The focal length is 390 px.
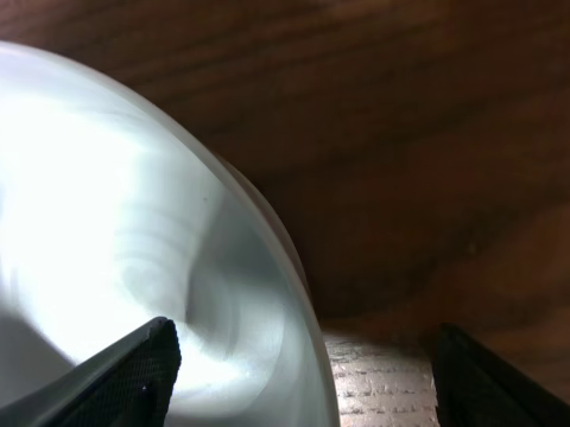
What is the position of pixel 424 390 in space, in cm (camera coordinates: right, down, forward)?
(3.7, 4.7, 10.1)

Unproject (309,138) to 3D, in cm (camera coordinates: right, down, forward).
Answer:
(0.6, -1.9, 9.8)

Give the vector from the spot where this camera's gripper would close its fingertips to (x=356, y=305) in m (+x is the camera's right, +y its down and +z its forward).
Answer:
(0.015, -0.010, 0.006)

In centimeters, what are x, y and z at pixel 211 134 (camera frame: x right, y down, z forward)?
(-1.9, -2.1, 10.3)

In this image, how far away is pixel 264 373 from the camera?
0.353 feet

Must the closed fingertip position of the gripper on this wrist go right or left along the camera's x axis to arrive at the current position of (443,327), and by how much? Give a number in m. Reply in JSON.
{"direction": "right", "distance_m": 0.034}

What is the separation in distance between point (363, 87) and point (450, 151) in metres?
0.026

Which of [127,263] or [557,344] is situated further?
[127,263]

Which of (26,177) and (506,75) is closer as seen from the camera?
(506,75)

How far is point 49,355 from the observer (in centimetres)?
12.1

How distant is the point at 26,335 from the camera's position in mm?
121

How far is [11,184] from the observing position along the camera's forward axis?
11.1 centimetres

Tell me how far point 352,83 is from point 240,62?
0.029 m

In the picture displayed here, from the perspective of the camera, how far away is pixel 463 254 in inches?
3.67

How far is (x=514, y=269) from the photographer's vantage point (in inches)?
3.58

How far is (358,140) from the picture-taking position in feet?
0.312

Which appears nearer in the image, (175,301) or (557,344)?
(557,344)

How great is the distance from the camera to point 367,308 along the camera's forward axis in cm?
10.1

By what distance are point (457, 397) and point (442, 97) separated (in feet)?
0.220

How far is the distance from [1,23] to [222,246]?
0.296 feet

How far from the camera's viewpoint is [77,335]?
0.120m

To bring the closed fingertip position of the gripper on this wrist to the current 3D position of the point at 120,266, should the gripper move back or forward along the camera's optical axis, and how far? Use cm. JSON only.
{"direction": "forward", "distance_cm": 1.8}

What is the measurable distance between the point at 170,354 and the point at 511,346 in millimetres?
84

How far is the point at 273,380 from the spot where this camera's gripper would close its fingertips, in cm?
1.8
